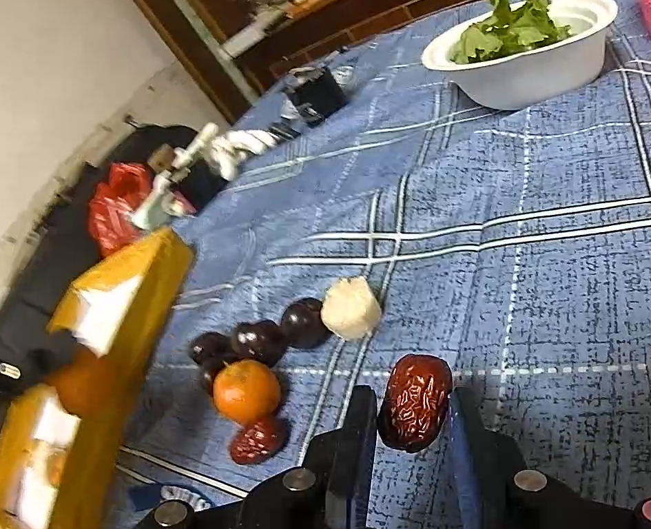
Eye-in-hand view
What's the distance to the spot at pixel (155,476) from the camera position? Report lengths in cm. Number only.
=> 22.7
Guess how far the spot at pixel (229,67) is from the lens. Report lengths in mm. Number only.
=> 1653
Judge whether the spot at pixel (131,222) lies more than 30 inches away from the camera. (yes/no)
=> yes
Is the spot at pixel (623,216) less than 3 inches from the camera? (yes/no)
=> no
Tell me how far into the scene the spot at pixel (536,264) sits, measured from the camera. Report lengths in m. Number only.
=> 0.172
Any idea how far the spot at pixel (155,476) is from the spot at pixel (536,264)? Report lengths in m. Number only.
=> 0.250
